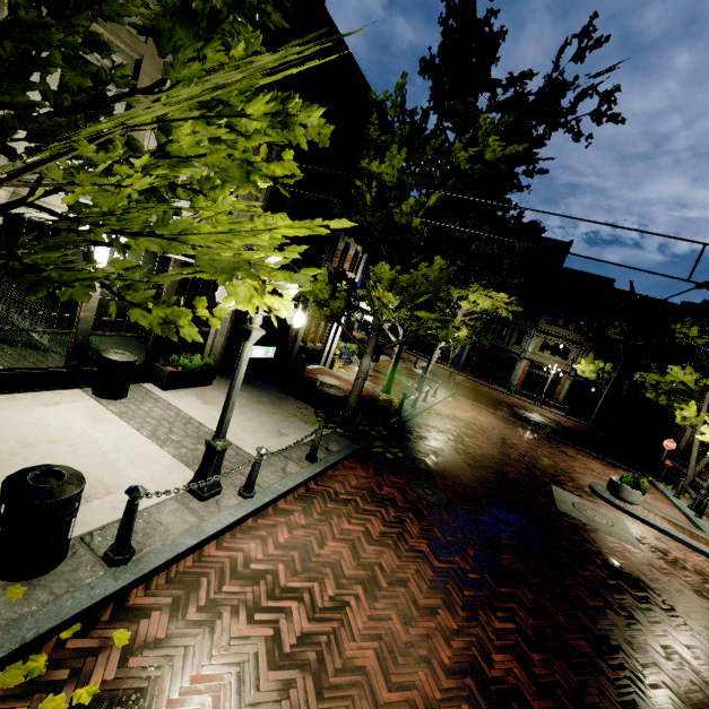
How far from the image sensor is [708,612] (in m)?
7.37

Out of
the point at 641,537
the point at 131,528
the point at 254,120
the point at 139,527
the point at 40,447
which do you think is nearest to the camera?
the point at 254,120

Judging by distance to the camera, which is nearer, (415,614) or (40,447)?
(415,614)

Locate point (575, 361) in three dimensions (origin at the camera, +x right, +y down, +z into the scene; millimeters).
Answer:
(19921, 625, 32843)

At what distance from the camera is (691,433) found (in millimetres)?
29674

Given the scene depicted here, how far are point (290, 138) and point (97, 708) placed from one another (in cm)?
464

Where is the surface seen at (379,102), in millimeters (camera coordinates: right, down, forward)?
(502, -5077, 7287)

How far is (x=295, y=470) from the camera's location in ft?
22.7

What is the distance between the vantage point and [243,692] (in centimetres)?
323

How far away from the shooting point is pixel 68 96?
2.57m

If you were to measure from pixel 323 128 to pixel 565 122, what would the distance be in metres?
8.17

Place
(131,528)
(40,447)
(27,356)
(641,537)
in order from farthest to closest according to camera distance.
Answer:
(641,537)
(27,356)
(40,447)
(131,528)

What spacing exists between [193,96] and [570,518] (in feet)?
38.3

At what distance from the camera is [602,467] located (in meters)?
16.6

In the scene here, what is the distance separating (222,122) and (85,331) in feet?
20.5

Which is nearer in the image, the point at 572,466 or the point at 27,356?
the point at 27,356

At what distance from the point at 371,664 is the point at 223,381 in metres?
7.88

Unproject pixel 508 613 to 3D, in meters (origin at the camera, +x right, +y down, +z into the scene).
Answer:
(2.27, 3.82, 5.36)

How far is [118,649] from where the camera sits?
3.22m

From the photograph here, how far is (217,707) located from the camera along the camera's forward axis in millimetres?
3061

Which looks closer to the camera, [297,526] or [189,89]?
[189,89]

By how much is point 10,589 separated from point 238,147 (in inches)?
168

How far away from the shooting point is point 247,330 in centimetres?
491
